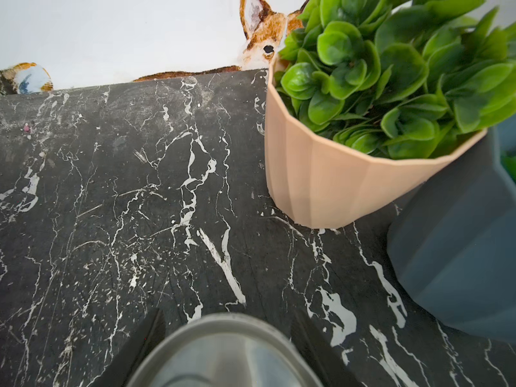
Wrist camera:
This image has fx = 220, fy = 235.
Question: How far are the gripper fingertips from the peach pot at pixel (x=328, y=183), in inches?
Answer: 4.0 inches

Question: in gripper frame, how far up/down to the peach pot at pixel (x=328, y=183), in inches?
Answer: up: 1.2 inches

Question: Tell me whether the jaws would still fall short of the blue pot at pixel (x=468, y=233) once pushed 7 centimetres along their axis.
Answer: nope

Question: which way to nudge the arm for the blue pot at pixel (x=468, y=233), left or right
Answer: right

